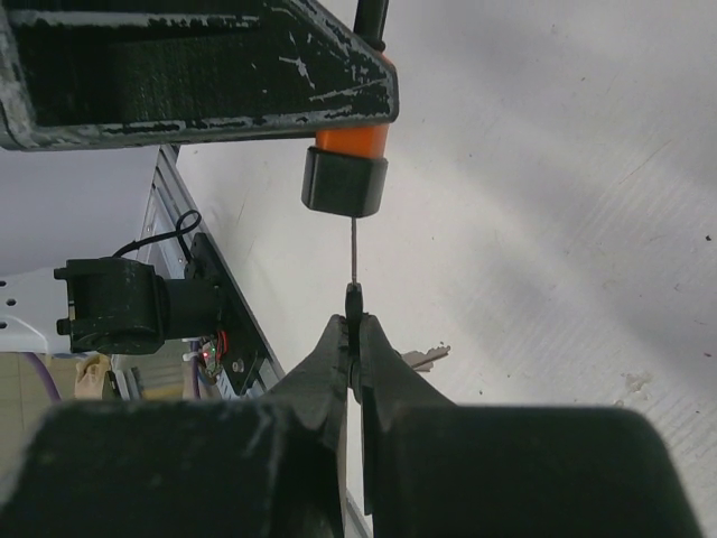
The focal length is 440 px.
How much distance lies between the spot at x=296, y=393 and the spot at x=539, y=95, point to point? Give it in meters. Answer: approx. 0.193 metres
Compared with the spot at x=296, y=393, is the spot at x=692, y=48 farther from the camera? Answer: yep
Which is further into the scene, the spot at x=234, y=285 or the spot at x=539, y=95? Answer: the spot at x=234, y=285
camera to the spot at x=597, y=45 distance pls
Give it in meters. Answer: approx. 0.188 metres
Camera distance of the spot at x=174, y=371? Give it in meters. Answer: approx. 0.647 metres
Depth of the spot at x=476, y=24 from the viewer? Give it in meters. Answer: approx. 0.234 metres
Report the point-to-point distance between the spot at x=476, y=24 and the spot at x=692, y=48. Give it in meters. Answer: approx. 0.107 metres
